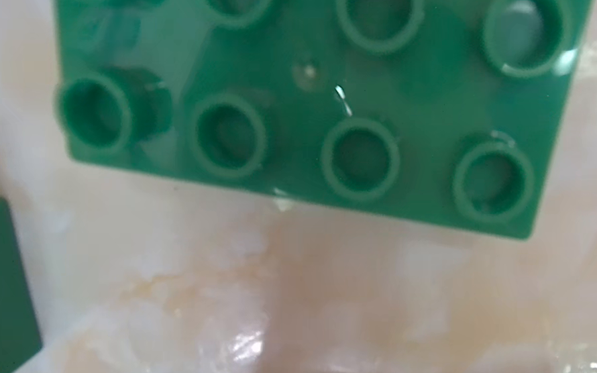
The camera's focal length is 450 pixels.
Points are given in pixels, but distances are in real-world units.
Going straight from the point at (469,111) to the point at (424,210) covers 13 millimetres.
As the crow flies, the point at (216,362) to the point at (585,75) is 87 millimetres.
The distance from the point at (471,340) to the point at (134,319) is 69 millimetres.
